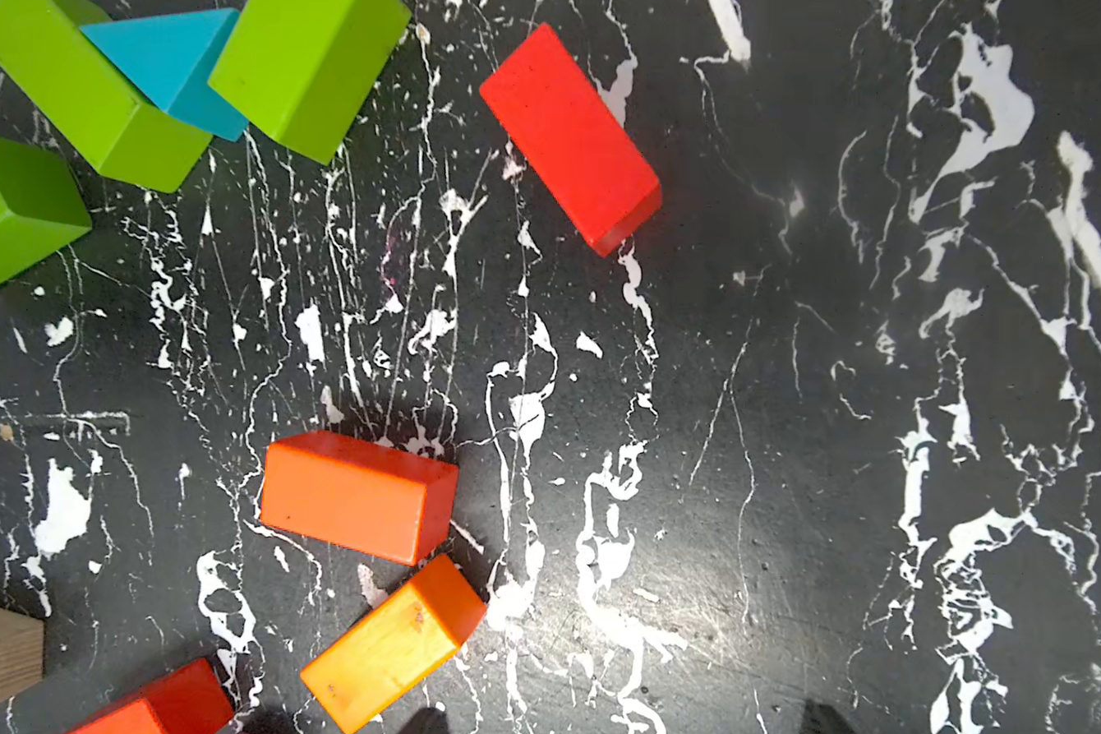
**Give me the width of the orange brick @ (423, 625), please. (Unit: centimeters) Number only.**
3.0

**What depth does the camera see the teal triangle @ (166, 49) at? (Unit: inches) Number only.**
7.2

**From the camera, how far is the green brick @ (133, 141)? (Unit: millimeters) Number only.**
191

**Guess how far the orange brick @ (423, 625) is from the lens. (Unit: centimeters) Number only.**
19.9

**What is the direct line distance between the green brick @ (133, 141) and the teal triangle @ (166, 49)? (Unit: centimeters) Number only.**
3.2

